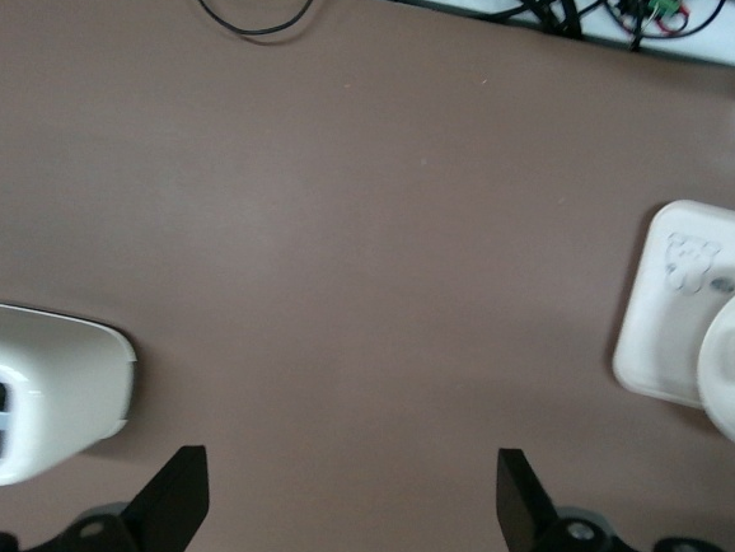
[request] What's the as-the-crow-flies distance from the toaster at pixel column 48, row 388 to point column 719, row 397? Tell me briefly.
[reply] Best guess: 69.6 cm.
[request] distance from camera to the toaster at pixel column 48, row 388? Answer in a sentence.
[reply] It's 44.3 cm away.
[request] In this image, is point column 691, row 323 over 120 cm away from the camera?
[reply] no
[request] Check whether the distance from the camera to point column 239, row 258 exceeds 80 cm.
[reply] no
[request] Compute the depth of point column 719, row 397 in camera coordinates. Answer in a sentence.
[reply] It's about 54.3 cm away.
